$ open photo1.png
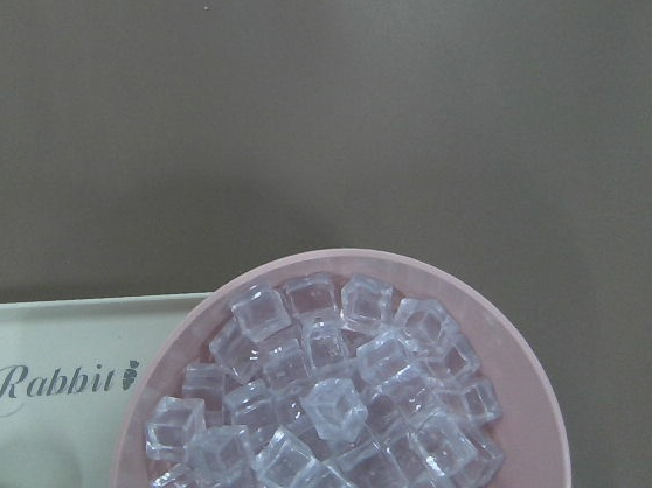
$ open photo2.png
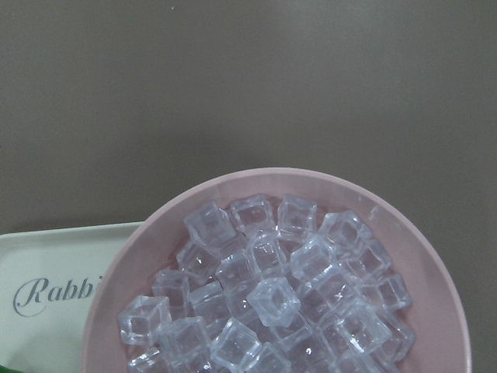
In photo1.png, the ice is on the left.
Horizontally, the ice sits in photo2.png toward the left.
